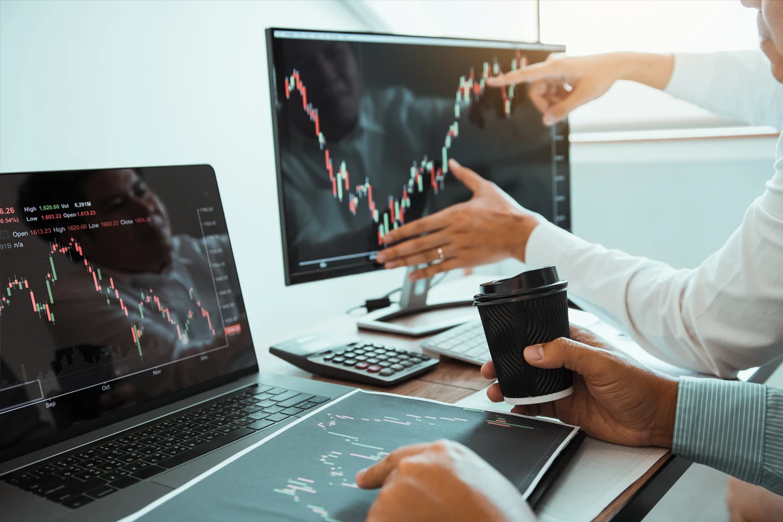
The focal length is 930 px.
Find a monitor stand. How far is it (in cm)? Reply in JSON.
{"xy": [412, 308], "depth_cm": 132.0}
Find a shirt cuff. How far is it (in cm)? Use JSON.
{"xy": [721, 426], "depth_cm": 83.3}
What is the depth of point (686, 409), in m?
0.836
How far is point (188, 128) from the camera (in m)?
1.511
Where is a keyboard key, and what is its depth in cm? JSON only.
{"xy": [206, 447], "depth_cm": 82.5}
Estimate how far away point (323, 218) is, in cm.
114.1
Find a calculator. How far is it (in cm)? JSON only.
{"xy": [353, 359], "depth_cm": 103.4}
